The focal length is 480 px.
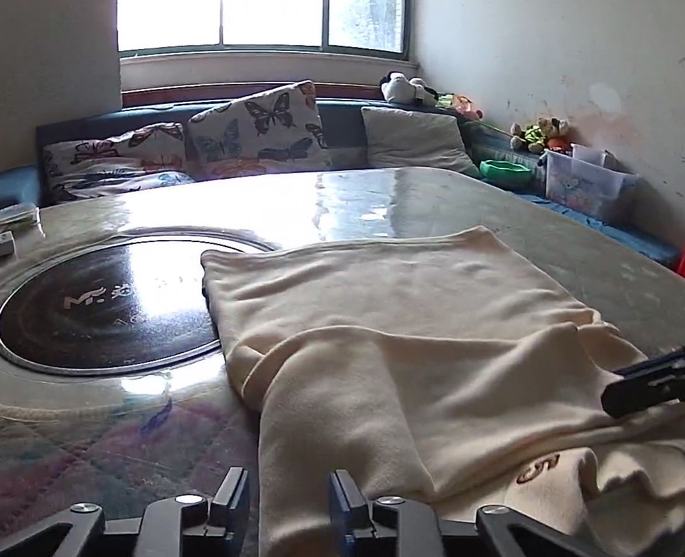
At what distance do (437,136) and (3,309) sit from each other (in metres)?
2.44

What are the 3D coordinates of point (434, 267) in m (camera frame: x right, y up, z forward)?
(0.078, 0.011, 0.407)

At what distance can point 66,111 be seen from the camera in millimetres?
1804

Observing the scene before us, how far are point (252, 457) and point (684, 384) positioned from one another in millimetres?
210

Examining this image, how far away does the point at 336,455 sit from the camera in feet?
0.57

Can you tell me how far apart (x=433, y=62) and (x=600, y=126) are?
139.1 cm

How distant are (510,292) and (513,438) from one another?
0.650ft

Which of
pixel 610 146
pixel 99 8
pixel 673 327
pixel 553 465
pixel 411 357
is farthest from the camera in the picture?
pixel 610 146

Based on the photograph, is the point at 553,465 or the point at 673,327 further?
the point at 673,327

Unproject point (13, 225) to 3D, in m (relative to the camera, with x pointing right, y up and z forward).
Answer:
(-0.401, 0.084, 0.494)

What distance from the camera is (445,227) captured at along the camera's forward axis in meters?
0.54

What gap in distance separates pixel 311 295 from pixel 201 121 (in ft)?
6.13

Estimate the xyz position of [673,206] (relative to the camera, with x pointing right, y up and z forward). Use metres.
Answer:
(1.533, 0.406, 1.828)

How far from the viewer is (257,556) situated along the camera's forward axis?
151 millimetres

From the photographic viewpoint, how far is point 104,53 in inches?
71.16

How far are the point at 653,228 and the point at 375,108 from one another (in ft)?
4.93

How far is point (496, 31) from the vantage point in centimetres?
255.0

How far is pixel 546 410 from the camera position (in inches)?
8.96

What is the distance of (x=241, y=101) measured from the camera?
2018 millimetres

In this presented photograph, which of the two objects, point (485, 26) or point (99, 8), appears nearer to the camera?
point (99, 8)

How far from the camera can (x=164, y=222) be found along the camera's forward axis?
50.9 centimetres

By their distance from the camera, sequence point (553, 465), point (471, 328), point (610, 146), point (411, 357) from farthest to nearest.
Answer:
point (610, 146) > point (471, 328) > point (411, 357) > point (553, 465)

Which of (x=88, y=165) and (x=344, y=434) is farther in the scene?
(x=88, y=165)
